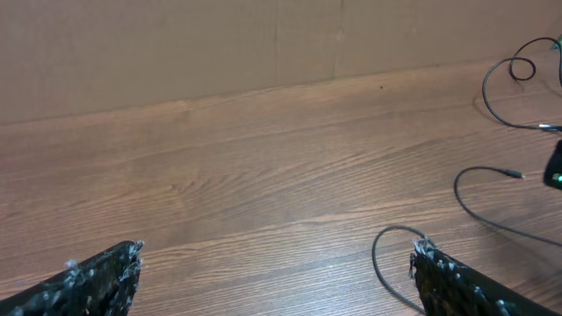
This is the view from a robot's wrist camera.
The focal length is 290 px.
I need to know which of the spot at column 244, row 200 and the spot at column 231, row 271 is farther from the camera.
That would be the spot at column 244, row 200.

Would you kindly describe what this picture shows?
A mostly bare brown wood-grain surface lies in front of a plain tan backdrop, with some dark cables on the right and the dark tips of a gripper at the bottom corners.

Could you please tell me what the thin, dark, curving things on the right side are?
Cables or wires

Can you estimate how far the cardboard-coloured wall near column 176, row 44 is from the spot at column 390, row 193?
51.7 cm or so.

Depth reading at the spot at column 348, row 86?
Approximately 71.6 cm.

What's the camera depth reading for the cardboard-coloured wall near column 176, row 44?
I'd estimate 59.3 cm.

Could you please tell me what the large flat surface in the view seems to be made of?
It appears to be made of wood, or a wood-look material, with a brown grain.

